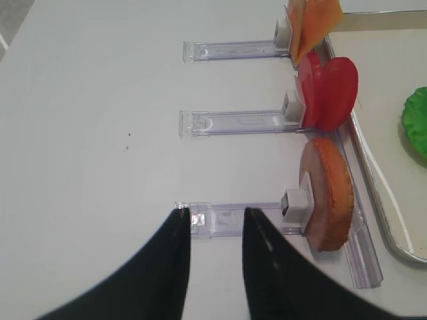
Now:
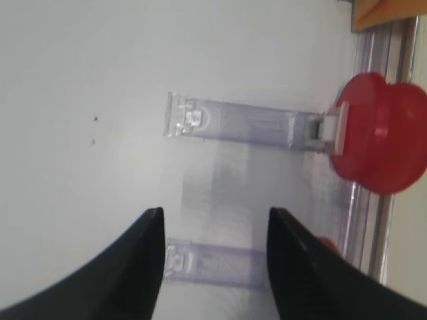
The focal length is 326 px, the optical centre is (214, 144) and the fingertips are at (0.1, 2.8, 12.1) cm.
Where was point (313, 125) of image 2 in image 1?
[284, 107]
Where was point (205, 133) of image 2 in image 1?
[210, 131]
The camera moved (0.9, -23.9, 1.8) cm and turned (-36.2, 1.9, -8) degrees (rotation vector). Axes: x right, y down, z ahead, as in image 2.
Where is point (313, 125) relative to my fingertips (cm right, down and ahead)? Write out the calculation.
Match in image 1: (284, 107)
Lens distortion: small
Without the rotation = (284, 107) rotated by (36.2, -1.9, 8) degrees = (318, -139)
Parallax in y = -139 − 125 = -264 px
Pixels from centre = -139 − 144 = -283 px
Depth = (focal length × move down − pixels from centre × move ahead) / parallax = (326 × (-23.9) − (-283) × 1.8) / (-264) = (-7791.4 − (-509.4)) / (-264) = -7282 / (-264) = 27.6 cm
Right of the camera = (x − centre x) × depth / focal length = (313 − 214) × 27.6 / 326 = 8.4 cm
Down from the camera = (y − centre y) × depth / focal length = (125 − 144) × 27.6 / 326 = -1.6 cm
From the fingertips = (right, down, depth) − fingertips = (8.4, -1.6, 27.6) − (0.1, 2.8, 12.1) = (8.3, -4.4, 15.5) cm
Between the fingers? no
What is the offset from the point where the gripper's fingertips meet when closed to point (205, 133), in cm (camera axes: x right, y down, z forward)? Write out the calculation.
Match in image 1: (210, 131)
Lens distortion: small
Without the rotation = (210, 131) rotated by (36.2, -1.9, 8) degrees = (216, -116)
Parallax in y = -116 − 133 = -249 px
Pixels from centre = -116 − 144 = -260 px
Depth = (focal length × move down − pixels from centre × move ahead) / parallax = (326 × (-23.9) − (-260) × 1.8) / (-249) = (-7791.4 − (-468)) / (-249) = -7323.4 / (-249) = 29.4 cm
Right of the camera = (x − centre x) × depth / focal length = (205 − 214) × 29.4 / 326 = -0.8 cm
Down from the camera = (y − centre y) × depth / focal length = (133 − 144) × 29.4 / 326 = -1.0 cm
From the fingertips = (right, down, depth) − fingertips = (-0.8, -1.0, 29.4) − (0.1, 2.8, 12.1) = (-0.9, -3.8, 17.3) cm
Between the fingers? no
